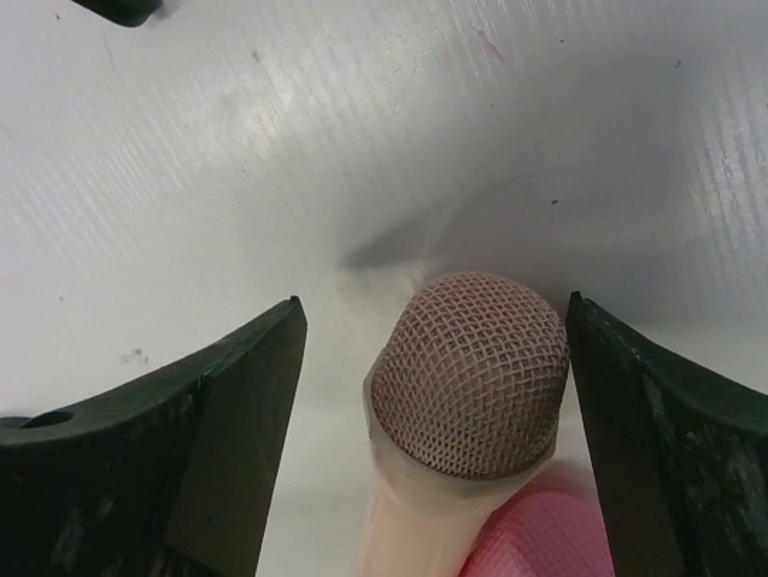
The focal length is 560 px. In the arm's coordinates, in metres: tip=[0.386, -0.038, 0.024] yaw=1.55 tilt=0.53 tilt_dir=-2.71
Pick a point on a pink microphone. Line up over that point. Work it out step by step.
Pink microphone: at (464, 384)
Spot straight below the gripper: (435, 312)
Offset right in the image ≈ 0.016 m
Offset up in the image ≈ 0.003 m
Image right, in the arm's axes = (cos(yaw), sin(yaw)) = (cos(1.55), sin(1.55)) = (0.021, 1.000)
Image up, in the arm's axes = (-sin(yaw), cos(yaw)) = (-1.000, 0.021)
Move = offset right · image right + offset up · image up = 0.016 · (0.021, 1.000) + 0.003 · (-1.000, 0.021) = (-0.003, 0.016) m
Target = tip + move = (0.386, -0.038) + (-0.003, 0.016) = (0.383, -0.022) m
Length of the move = √((-0.003)² + 0.016²) = 0.016 m
Already lined up (within 0.02 m)? 0.016 < 0.02, so yes
